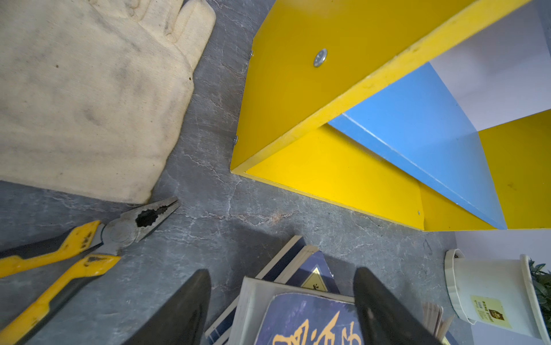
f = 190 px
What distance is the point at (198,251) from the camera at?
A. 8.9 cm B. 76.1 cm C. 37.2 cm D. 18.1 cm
D.

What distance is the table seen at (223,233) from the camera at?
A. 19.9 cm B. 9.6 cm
A.

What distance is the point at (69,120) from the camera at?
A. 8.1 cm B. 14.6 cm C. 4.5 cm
B.

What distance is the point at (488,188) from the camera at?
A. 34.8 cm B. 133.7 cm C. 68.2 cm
A.

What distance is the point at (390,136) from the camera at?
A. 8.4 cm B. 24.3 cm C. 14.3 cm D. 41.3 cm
C.

